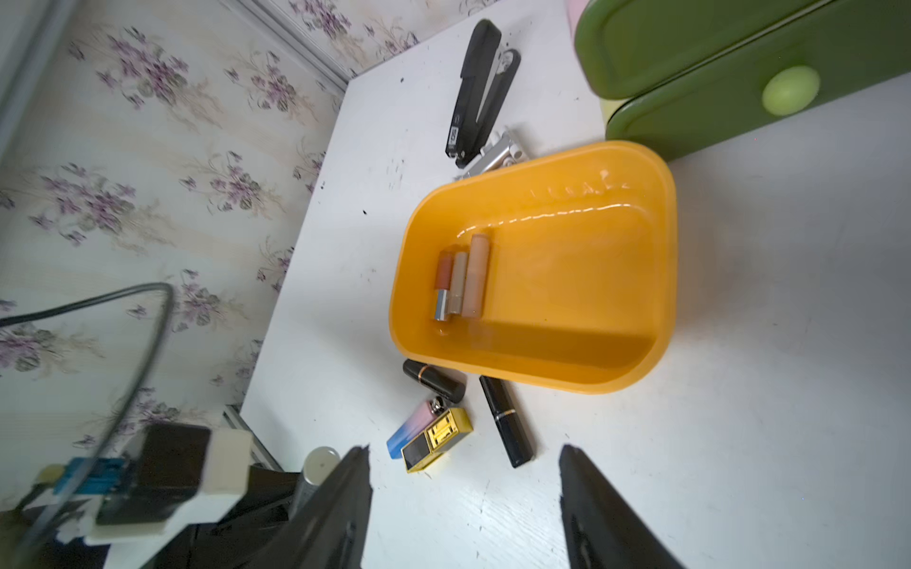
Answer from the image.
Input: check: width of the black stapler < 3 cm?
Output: nope
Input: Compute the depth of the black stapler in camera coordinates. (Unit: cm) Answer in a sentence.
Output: From the lens, the black stapler is about 38.4 cm away.
